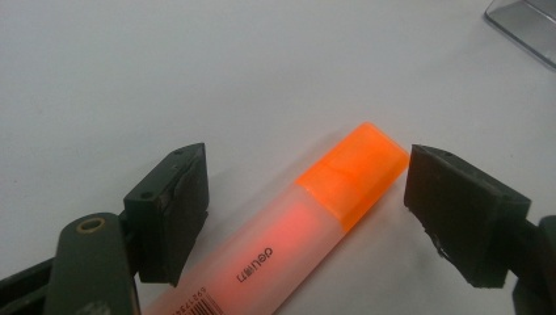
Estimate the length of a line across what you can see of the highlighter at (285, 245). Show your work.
True size: about 2.4 cm
Endpoints: (258, 213), (308, 272)
Size in the image = sqrt((308 - 258)^2 + (272 - 213)^2) = 77 px
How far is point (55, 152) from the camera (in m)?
0.109
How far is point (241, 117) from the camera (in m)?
0.126
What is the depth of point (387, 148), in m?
0.104
